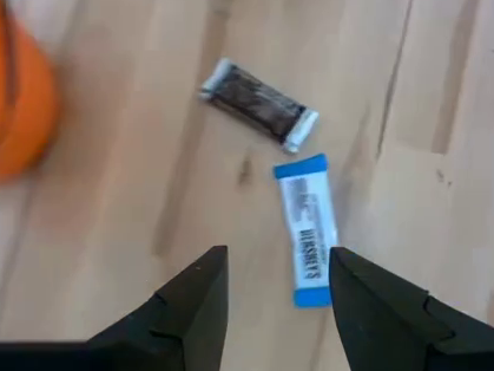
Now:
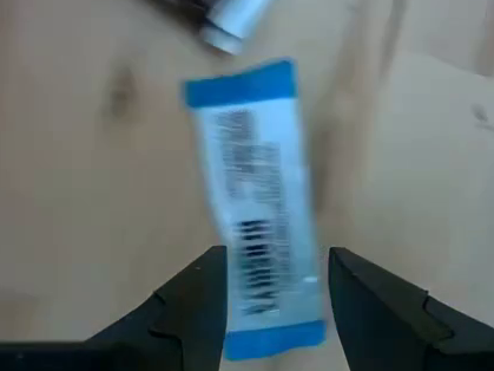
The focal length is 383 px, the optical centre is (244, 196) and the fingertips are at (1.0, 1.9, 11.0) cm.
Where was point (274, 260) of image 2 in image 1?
[317, 249]
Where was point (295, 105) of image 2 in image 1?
[326, 174]
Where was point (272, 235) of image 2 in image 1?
[315, 236]
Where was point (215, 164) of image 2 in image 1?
[288, 204]
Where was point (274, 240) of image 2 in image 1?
[316, 239]
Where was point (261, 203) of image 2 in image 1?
[310, 221]
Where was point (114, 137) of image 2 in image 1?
[241, 193]
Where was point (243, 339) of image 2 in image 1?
[306, 293]
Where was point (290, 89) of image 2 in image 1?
[324, 166]
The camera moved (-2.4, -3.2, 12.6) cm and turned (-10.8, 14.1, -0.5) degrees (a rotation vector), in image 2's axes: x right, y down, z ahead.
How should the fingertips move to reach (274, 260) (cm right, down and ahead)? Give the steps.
In image 1: (317, 249)
Lens distortion: small
Without the rotation = (317, 249) rotated by (10.8, -14.1, 0.5) degrees = (221, 176)
Parallax in y = 176 − 260 = -84 px
Pixels from centre = 176 − 196 = -20 px
Depth = (focal length × move down − pixels from centre × move ahead) ÷ parallax = (383 × (-3.2) − (-20) × 12.6) ÷ (-84) = (-1225.6 − (-252)) ÷ (-84) = -973.6 ÷ (-84) = 11.6 cm
Right of the camera = (x − centre x) × depth ÷ focal length = (274 − 244) × 11.6 ÷ 383 = 0.9 cm
Down from the camera = (y − centre y) × depth ÷ focal length = (260 − 196) × 11.6 ÷ 383 = 1.9 cm
Offset = (right, down, depth) − fingertips = (0.9, 1.9, 11.6) − (1.0, 1.9, 11.0) = (-0.1, 0.0, 0.6) cm
Between the fingers? maybe
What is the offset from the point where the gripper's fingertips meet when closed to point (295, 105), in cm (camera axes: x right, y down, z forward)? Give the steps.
In image 1: (326, 174)
Lens distortion: small
Without the rotation = (326, 174) rotated by (10.8, -14.1, 0.5) degrees = (232, 101)
Parallax in x = 232 − 295 = -63 px
Pixels from centre = 232 − 244 = -12 px
Depth = (focal length × move right − pixels from centre × move ahead) ÷ parallax = (383 × (-2.4) − (-12) × 12.6) ÷ (-63) = (-919.2 − (-151.2)) ÷ (-63) = -768 ÷ (-63) = 12.2 cm
Right of the camera = (x − centre x) × depth ÷ focal length = (295 − 244) × 12.2 ÷ 383 = 1.6 cm
Down from the camera = (y − centre y) × depth ÷ focal length = (105 − 196) × 12.2 ÷ 383 = -2.9 cm
Offset = (right, down, depth) − fingertips = (1.6, -2.9, 12.2) − (1.0, 1.9, 11.0) = (0.6, -4.8, 1.2) cm
Between the fingers? no
